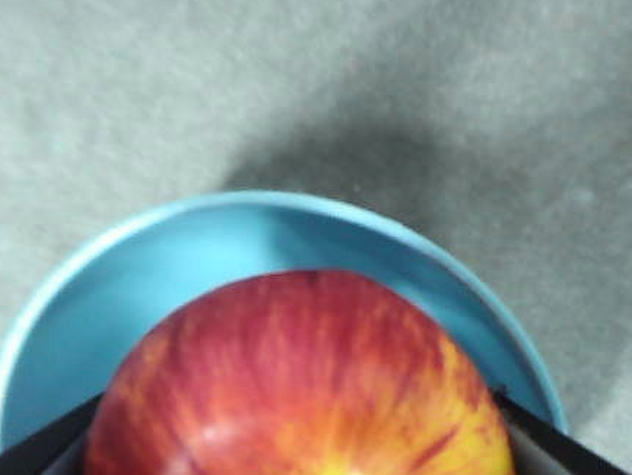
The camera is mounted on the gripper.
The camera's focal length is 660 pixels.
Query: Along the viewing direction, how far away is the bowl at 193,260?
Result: 178 millimeters, roughly.
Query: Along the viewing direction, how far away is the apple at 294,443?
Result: 87 millimeters, roughly.
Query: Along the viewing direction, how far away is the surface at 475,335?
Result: 157 millimeters, roughly.
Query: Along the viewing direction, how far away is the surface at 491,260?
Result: 178 millimeters, roughly.
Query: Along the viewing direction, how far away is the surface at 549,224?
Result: 175 millimeters, roughly.
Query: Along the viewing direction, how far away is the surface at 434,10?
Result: 171 millimeters, roughly.
